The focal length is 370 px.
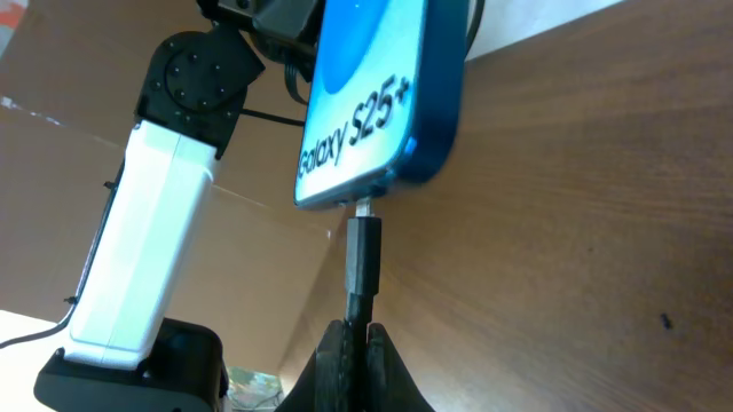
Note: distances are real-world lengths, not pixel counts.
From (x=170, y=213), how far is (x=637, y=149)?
40.0 cm

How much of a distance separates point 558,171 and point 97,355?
45.7 cm

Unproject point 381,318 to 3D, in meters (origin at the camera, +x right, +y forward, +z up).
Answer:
(0.031, 0.613, -0.188)

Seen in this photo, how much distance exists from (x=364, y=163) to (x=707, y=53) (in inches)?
16.00

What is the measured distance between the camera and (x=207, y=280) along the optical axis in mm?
877

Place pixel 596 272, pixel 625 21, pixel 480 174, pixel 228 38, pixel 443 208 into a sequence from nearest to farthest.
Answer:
pixel 228 38 < pixel 596 272 < pixel 625 21 < pixel 480 174 < pixel 443 208

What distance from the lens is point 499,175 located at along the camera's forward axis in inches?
19.41

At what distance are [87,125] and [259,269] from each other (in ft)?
1.543

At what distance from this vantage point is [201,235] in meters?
0.856

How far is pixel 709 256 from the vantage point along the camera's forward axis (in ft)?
0.860

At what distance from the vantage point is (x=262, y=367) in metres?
0.954

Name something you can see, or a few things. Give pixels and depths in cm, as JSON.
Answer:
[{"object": "charger", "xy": [363, 247], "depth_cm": 9.4}, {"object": "phone", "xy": [378, 93], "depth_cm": 6.6}]

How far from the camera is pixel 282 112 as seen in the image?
0.874 m

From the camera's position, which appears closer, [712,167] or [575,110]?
[712,167]

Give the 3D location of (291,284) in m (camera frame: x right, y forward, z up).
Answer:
(-0.183, 0.949, -0.203)

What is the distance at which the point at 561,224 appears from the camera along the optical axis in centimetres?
38.0

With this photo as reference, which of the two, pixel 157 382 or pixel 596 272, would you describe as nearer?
pixel 157 382

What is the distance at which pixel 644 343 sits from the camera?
10.86 inches
